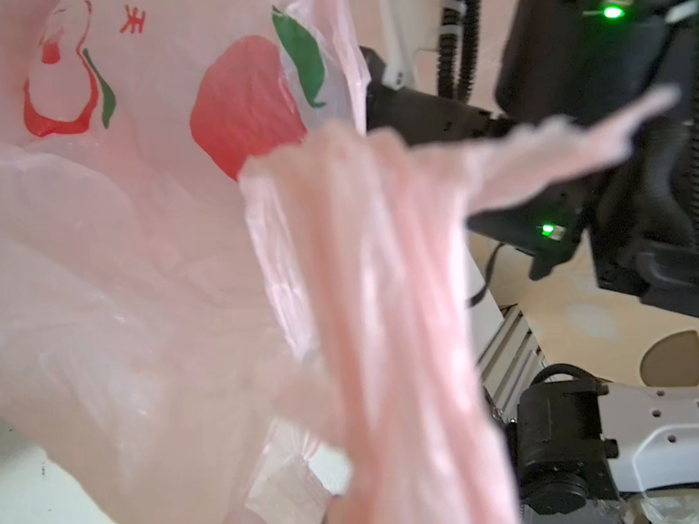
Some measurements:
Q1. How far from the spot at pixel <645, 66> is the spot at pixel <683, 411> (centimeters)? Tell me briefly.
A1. Straight line: 24.8 centimetres.

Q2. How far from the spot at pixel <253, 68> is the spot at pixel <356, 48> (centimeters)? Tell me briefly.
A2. Straight line: 3.7 centimetres.

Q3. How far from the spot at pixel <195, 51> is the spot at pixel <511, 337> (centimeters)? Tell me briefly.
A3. Straight line: 56.3 centimetres.

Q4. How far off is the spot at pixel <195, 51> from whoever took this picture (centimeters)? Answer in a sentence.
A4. I'd estimate 16.0 centimetres.

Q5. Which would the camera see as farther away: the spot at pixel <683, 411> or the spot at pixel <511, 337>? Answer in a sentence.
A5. The spot at pixel <511, 337> is the farther one.

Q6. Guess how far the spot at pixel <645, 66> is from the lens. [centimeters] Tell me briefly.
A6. Approximately 15.0 centimetres.

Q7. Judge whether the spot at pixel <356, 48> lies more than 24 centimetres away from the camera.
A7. no

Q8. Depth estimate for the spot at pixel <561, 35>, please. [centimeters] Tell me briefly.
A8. Looks like 14.8 centimetres.

